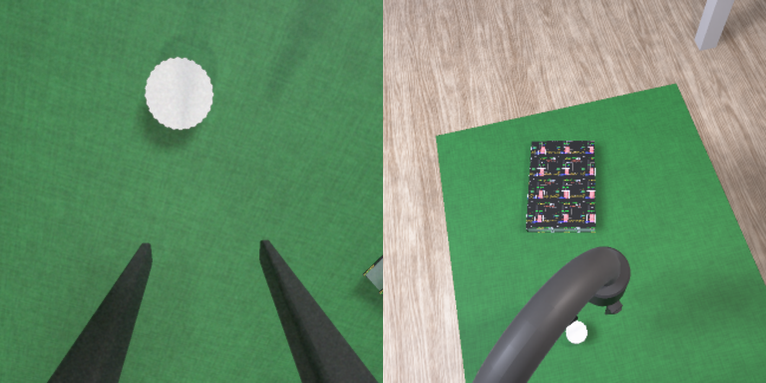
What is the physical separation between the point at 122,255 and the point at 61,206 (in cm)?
6.7

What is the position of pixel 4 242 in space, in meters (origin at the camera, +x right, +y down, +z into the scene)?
(-0.167, 0.046, 0.247)

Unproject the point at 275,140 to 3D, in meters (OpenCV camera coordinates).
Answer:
(0.065, -0.040, 0.206)

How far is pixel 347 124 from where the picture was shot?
0.655 ft

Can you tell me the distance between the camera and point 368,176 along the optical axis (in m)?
0.213

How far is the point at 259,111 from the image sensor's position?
19.9 cm

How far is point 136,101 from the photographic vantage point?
20.0 cm

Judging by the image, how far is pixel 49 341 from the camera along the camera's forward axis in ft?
0.940

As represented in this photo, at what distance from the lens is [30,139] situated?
0.699ft

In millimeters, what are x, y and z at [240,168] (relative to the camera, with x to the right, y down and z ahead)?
(39, -19, 215)

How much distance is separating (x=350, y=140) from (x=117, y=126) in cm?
17.9

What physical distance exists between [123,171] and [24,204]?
0.297ft

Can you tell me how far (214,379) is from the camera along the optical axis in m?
0.299

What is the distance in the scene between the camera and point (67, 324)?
10.94 inches

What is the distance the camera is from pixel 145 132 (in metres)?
0.208
